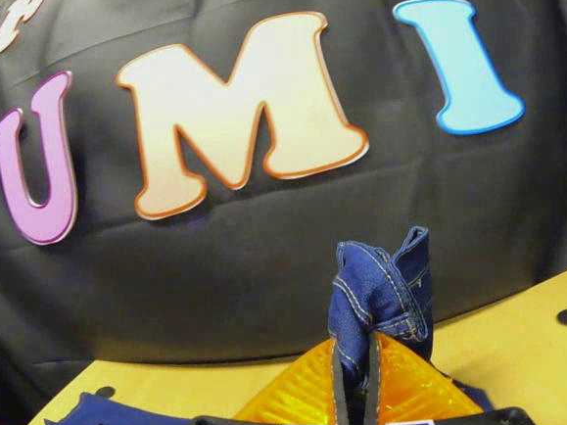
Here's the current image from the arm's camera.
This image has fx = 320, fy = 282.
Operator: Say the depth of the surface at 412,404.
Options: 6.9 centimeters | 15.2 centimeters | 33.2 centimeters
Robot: 6.9 centimeters
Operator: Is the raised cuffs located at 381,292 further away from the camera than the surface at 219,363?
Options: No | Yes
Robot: No
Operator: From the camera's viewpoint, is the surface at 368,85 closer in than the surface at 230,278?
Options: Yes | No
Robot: Yes
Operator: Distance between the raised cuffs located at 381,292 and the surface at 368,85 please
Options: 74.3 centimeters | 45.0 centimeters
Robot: 45.0 centimeters
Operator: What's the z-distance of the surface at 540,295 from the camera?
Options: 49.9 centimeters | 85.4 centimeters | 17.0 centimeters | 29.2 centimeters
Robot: 49.9 centimeters
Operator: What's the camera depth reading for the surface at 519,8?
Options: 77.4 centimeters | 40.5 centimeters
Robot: 40.5 centimeters
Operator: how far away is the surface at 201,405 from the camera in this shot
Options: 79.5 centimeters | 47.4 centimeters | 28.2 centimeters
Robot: 47.4 centimeters
